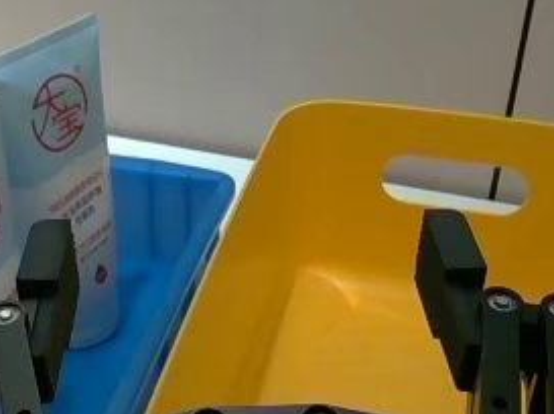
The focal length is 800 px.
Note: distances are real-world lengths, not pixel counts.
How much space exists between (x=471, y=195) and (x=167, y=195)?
218mm

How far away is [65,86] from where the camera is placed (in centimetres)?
36.0

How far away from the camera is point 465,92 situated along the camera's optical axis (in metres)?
0.516

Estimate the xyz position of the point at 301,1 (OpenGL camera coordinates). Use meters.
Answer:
(0.015, 0.134, -0.511)

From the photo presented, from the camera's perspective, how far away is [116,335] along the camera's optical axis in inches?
17.55

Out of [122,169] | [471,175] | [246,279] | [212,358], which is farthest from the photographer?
[471,175]

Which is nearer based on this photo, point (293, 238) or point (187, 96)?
point (293, 238)

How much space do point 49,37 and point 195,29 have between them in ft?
0.684

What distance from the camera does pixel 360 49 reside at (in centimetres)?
52.0

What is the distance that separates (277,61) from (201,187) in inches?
5.07

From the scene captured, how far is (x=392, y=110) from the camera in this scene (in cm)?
41.9

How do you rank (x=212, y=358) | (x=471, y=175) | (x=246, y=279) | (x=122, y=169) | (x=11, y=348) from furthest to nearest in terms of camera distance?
(x=471, y=175)
(x=122, y=169)
(x=246, y=279)
(x=212, y=358)
(x=11, y=348)

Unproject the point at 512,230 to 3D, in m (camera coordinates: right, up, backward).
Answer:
(0.129, -0.012, -0.450)

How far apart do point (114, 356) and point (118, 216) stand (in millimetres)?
92

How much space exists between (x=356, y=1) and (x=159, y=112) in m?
0.181

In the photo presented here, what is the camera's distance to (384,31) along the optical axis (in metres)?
0.507

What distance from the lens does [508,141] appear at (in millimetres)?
416

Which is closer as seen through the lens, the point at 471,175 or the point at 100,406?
the point at 100,406

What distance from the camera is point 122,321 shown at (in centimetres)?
45.4

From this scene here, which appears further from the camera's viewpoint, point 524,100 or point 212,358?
point 524,100

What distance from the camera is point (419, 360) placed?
0.435 metres

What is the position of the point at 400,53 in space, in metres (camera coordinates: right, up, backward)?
(0.079, 0.099, -0.512)

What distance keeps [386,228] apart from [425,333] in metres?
0.062
